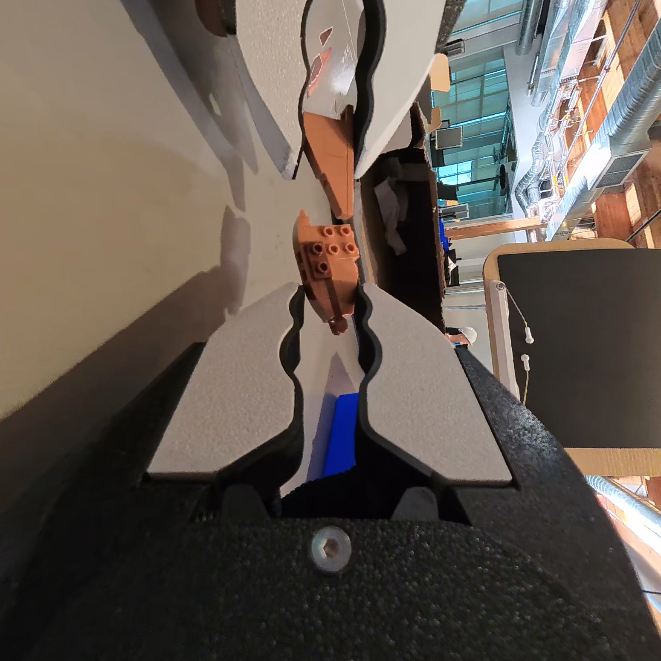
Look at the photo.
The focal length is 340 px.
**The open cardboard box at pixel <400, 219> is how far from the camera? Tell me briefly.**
Depth: 20.3 in.

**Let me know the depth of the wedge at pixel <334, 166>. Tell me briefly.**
Around 5.5 in.

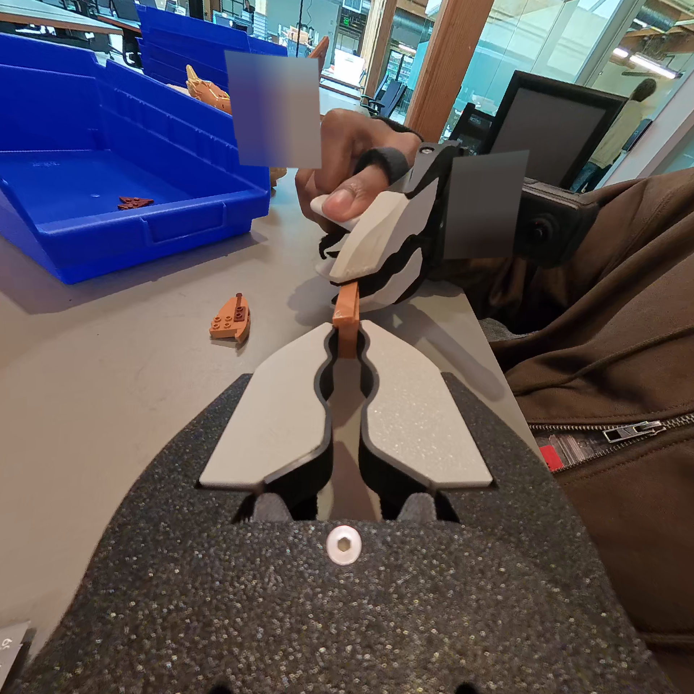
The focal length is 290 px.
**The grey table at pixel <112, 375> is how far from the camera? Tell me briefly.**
Depth: 7.1 in.

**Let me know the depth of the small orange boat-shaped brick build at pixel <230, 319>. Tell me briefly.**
Around 8.8 in.

